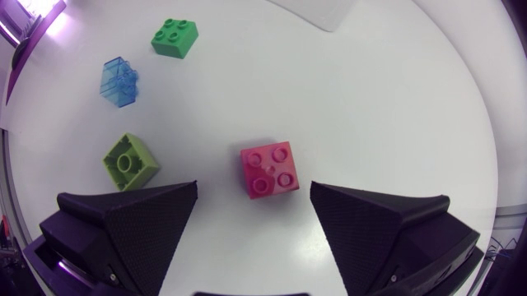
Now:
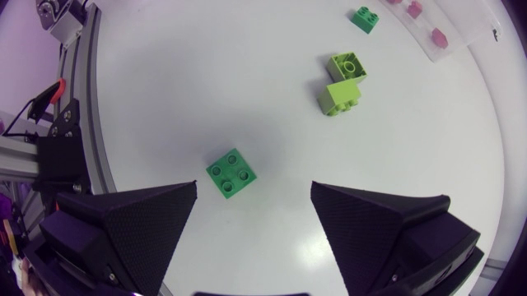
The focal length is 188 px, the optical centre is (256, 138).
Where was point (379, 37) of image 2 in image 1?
[204, 51]
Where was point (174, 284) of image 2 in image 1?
out of view
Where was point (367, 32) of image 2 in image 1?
[180, 57]
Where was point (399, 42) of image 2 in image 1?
[250, 34]
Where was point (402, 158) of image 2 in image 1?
[271, 249]
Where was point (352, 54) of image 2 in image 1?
[127, 137]
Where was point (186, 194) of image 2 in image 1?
on the gripper
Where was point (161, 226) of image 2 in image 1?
on the gripper
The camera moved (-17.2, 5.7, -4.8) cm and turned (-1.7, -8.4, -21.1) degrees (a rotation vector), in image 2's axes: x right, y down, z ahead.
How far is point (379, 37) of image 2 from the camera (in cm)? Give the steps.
Match in image 1: (204, 51)
Lens distortion: too large to triangulate
Depth ~ 20.0 cm
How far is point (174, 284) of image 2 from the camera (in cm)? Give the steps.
Match in image 1: out of view, so can't triangulate
Depth ~ 14.9 cm
